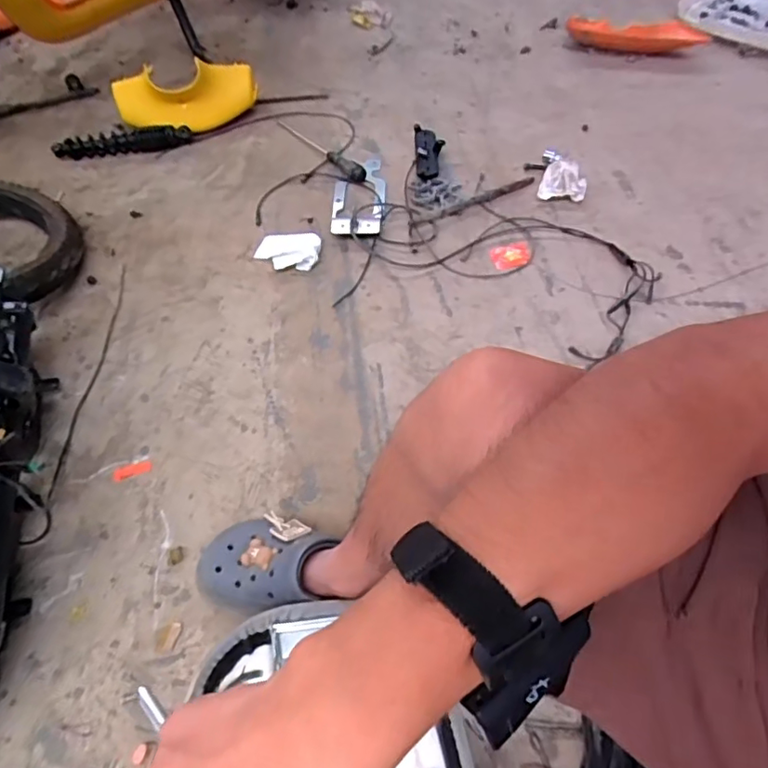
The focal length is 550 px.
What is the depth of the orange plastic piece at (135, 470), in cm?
77.8
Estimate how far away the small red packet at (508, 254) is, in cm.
103.2
